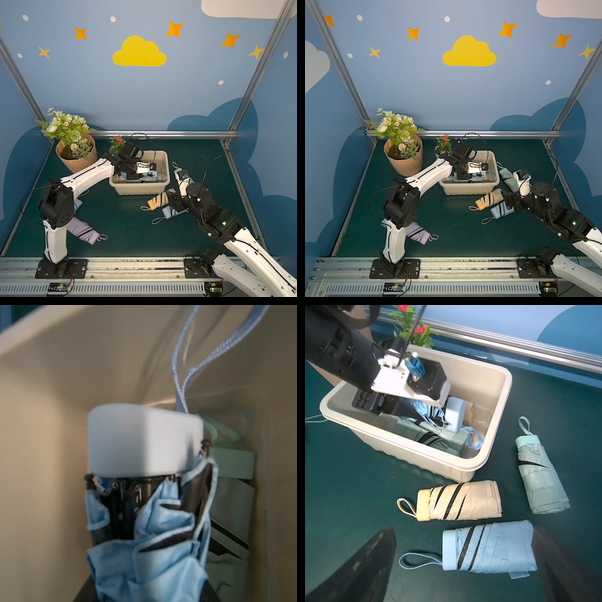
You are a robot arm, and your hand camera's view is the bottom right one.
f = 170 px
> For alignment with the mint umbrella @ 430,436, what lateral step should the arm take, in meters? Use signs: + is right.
-0.069
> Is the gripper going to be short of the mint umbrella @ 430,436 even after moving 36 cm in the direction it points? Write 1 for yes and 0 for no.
0
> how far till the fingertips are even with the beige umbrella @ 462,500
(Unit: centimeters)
17.6
